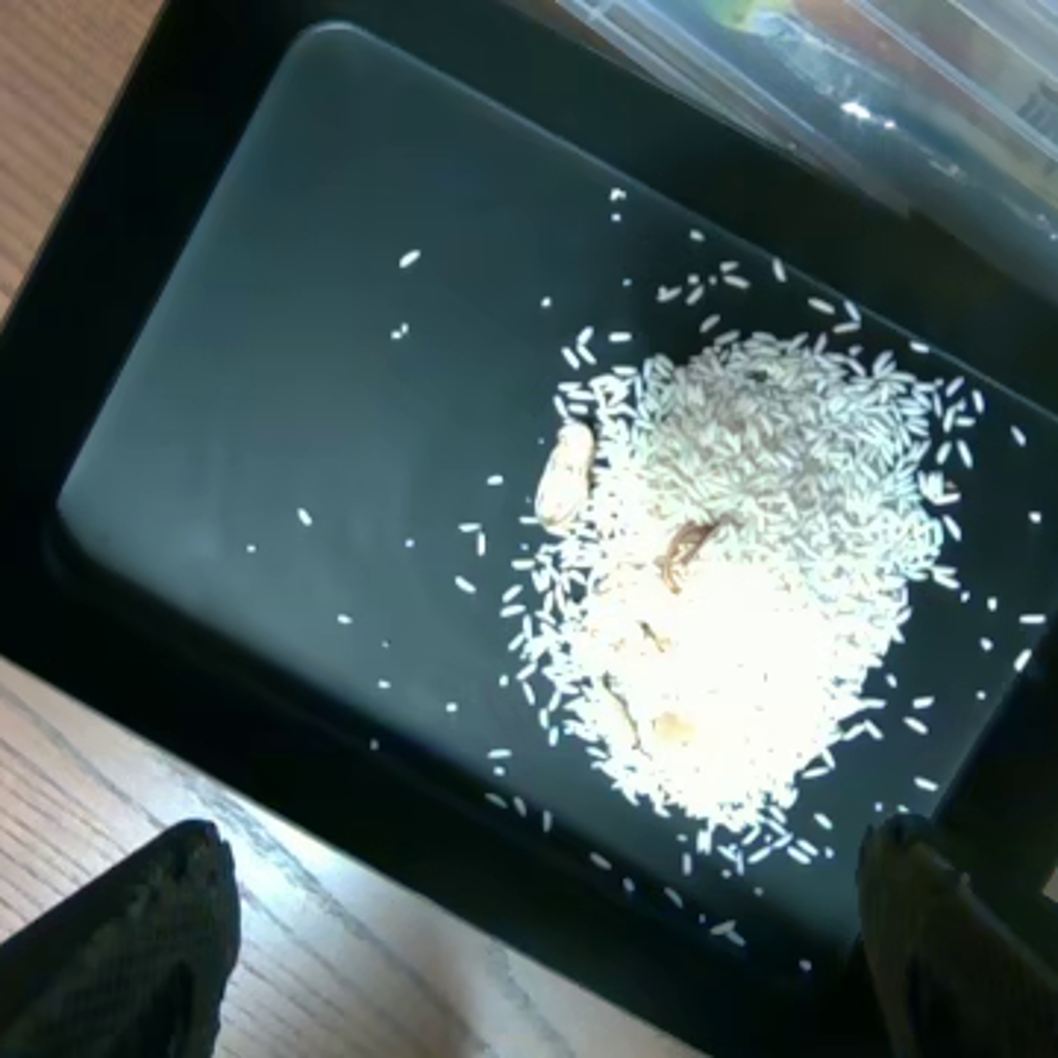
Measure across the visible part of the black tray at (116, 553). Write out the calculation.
Actual size ≈ 18.9 cm
Edges: (378, 864), (775, 157)
Size in the image = √((775 − 378)² + (864 − 157)²) = 811 px
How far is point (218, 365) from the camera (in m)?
0.26
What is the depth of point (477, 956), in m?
0.26
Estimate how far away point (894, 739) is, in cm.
25.2
